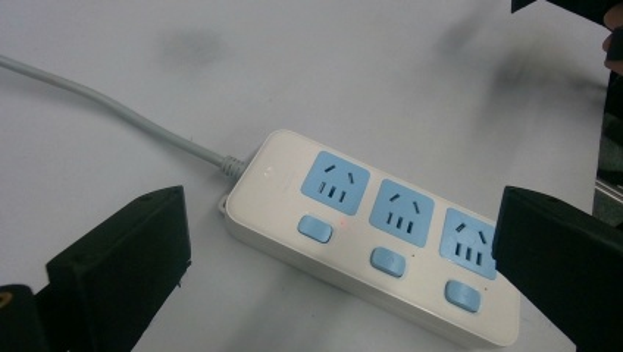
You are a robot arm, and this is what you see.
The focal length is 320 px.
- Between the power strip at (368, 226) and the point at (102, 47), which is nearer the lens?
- The power strip at (368, 226)
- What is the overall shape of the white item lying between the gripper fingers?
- It is a long rectangle with rounded corners.
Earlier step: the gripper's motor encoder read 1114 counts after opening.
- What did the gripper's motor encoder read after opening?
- It read 1114 counts.
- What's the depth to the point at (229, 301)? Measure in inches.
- 6.7 in
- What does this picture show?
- It shows a white and blue power strip on a pale surface between two black gripper fingers.
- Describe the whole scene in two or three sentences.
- A white power strip with blue socket panels and blue switches lies on a pale, smooth surface, with a grey cord running off to the left. Dark gripper fingers reach in from the left and right sides. Another dark object and part of a hand show at the upper right edge.
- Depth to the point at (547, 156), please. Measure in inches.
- 10.6 in
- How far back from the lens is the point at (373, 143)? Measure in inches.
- 9.6 in
